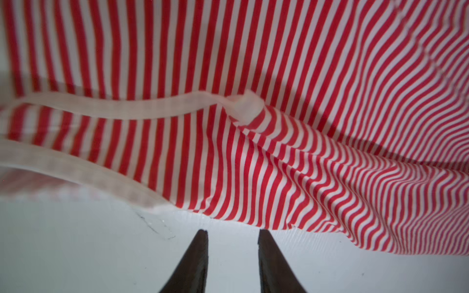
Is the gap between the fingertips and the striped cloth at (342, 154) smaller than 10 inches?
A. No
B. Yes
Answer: B. Yes
